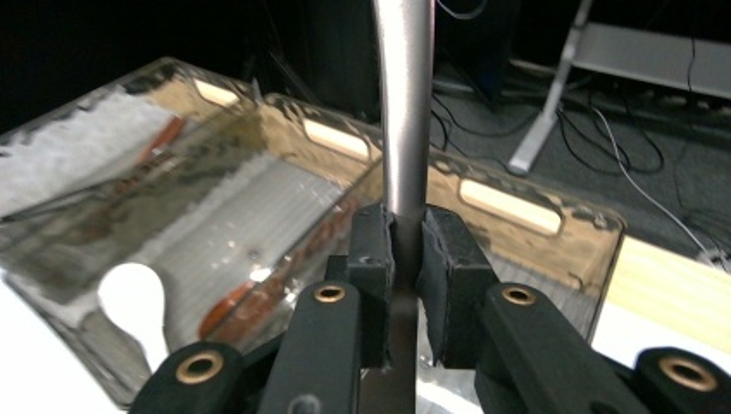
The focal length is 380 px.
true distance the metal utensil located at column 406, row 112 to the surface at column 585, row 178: 1.46 m.
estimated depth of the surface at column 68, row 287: 0.31 m.
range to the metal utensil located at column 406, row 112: 0.09 m.
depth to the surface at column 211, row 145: 0.37 m.
